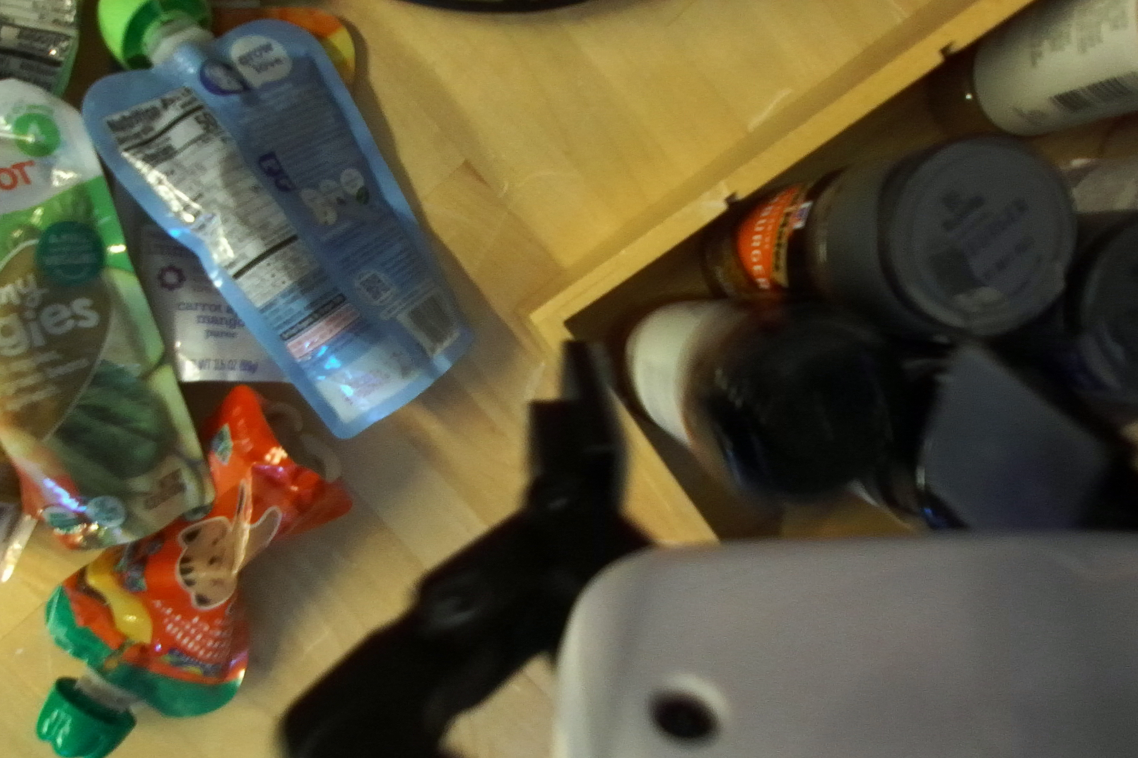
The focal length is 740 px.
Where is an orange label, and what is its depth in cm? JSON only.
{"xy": [770, 244], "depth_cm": 20.2}
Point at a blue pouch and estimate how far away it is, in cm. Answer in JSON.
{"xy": [295, 227], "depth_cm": 22.6}
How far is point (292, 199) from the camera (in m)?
0.229
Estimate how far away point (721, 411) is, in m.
0.170
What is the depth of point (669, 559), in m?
0.093
